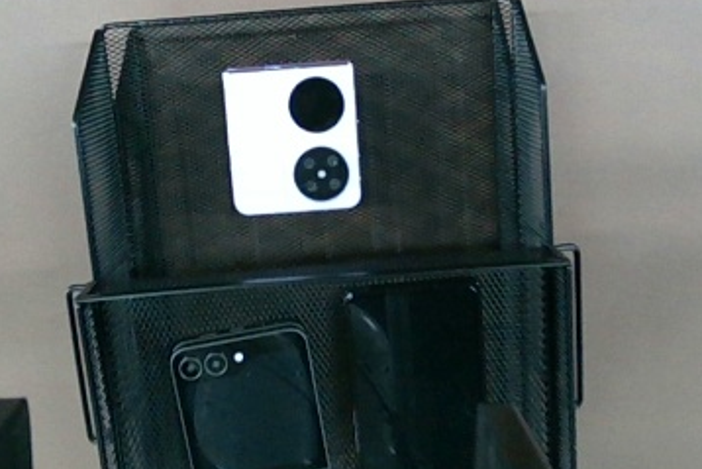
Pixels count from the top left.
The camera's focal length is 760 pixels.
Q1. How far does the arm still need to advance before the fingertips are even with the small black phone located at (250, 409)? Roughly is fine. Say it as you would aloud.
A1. nine inches

